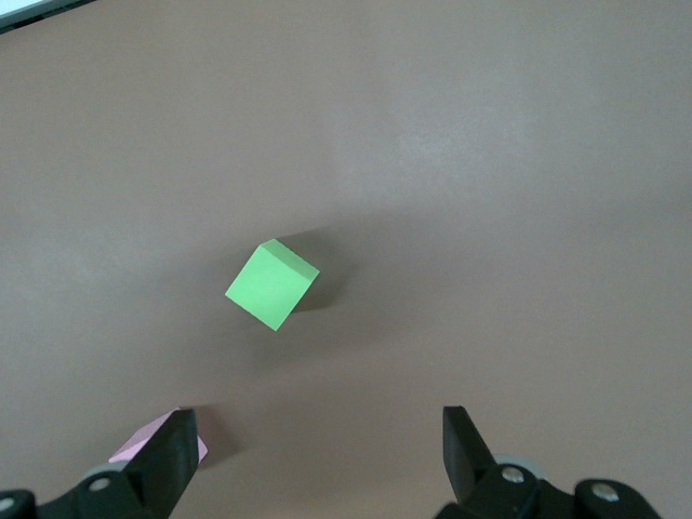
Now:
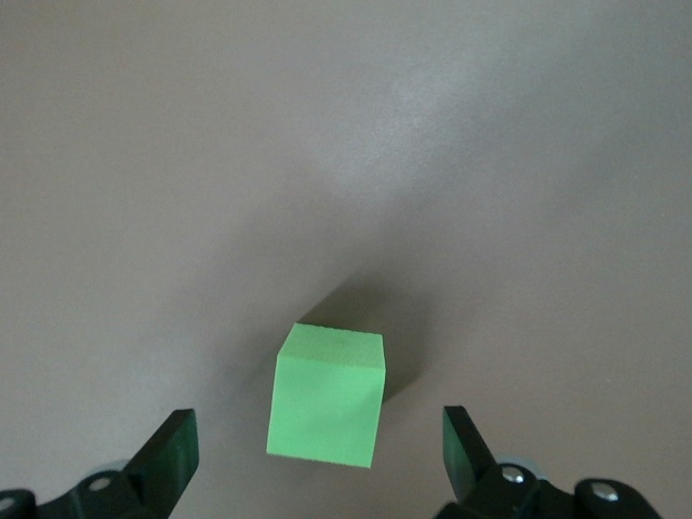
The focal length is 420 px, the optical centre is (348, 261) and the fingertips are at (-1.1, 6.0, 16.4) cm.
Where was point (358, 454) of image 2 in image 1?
[273, 319]
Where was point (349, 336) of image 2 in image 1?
[300, 260]
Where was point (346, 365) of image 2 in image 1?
[293, 269]
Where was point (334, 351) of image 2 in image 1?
[289, 261]
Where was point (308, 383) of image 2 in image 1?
[268, 267]
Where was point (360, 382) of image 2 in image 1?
[295, 280]
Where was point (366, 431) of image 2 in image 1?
[284, 308]
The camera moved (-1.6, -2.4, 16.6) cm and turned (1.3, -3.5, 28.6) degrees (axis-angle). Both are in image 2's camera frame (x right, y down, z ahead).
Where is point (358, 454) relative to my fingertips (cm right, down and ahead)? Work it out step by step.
Same point in image 1: (273, 319)
Lens distortion: small
Corrected for the turn = (273, 319) rotated by (-1.3, 3.5, -28.6) degrees = (337, 350)
Parallax in y = 350 − 454 = -104 px
Pixels from centre = 350 − 261 = 89 px
Depth = (focal length × move down − pixels from centre × move ahead) ÷ parallax = (420 × (-2.4) − 89 × 16.6) ÷ (-104) = (-1008 − 1477.4) ÷ (-104) = -2485.4 ÷ (-104) = 23.9 cm
Right of the camera = (x − centre x) × depth ÷ focal length = (358 − 348) × 23.9 ÷ 420 = 0.6 cm
Down from the camera = (y − centre y) × depth ÷ focal length = (454 − 261) × 23.9 ÷ 420 = 11.0 cm
Offset = (right, down, depth) − fingertips = (0.6, 11.0, 23.9) − (-1.1, 6.0, 16.4) = (1.7, 5.0, 7.5) cm
Is that point where the fingertips would close? no
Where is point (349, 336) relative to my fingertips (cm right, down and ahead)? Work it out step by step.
Same point in image 1: (300, 260)
Lens distortion: small
Corrected for the turn = (300, 260) rotated by (-1.3, 3.5, -28.6) degrees = (332, 286)
Parallax in y = 286 − 336 = -50 px
Pixels from centre = 286 − 261 = 25 px
Depth = (focal length × move down − pixels from centre × move ahead) ÷ parallax = (420 × (-2.4) − 25 × 16.6) ÷ (-50) = (-1008 − 415) ÷ (-50) = -1423 ÷ (-50) = 28.5 cm
Right of the camera = (x − centre x) × depth ÷ focal length = (349 − 348) × 28.5 ÷ 420 = 0.1 cm
Down from the camera = (y − centre y) × depth ÷ focal length = (336 − 261) × 28.5 ÷ 420 = 5.1 cm
Offset = (right, down, depth) − fingertips = (0.1, 5.1, 28.5) − (-1.1, 6.0, 16.4) = (1.2, -0.9, 12.1) cm
Is that point where the fingertips would close? no
